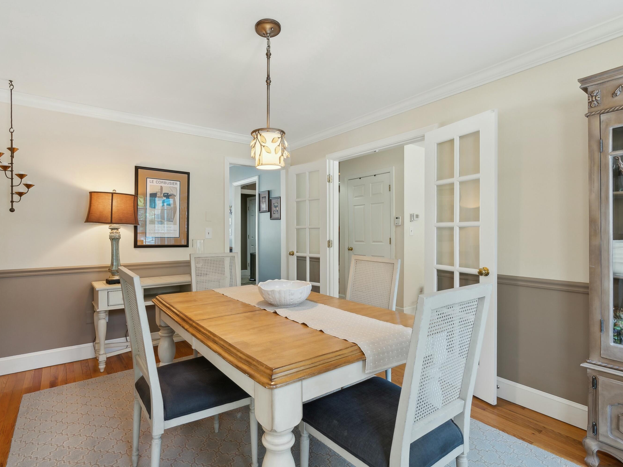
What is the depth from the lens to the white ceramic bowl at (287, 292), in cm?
195.4
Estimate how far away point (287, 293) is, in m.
1.891
